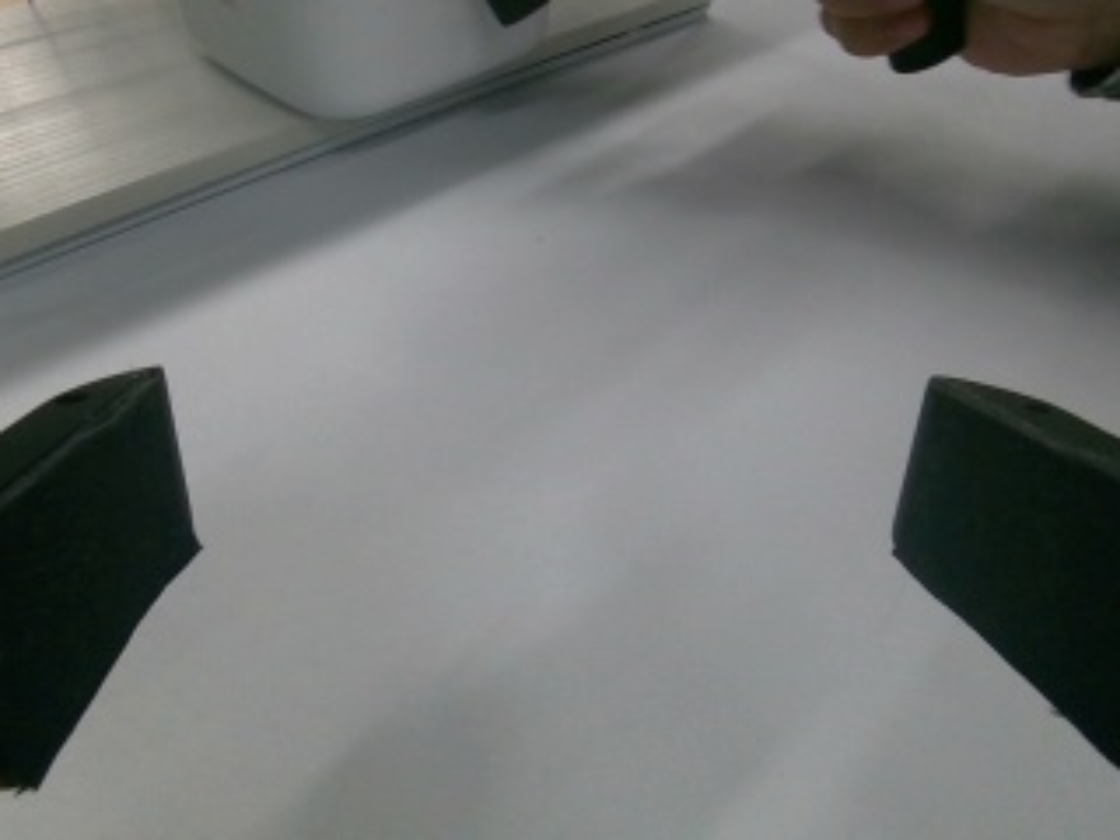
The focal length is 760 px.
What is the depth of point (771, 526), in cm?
17.6
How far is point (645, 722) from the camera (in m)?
0.144
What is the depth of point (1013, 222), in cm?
26.8
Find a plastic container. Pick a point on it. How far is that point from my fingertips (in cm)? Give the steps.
Where the fingertips would meet: pixel (558, 434), depth ≈ 11.2 cm
Plastic container: pixel (344, 57), depth ≈ 23.5 cm
Forward = object depth − fingertip depth = 23.5 − 11.2 = 12.3 cm
Right of the fingertips ≈ -5.5 cm
Down from the fingertips ≈ -11.5 cm
Distance = √(forward² + right² + down²) = √(12.3² + (-5.5)² + (-11.5)²) = 17.7 cm
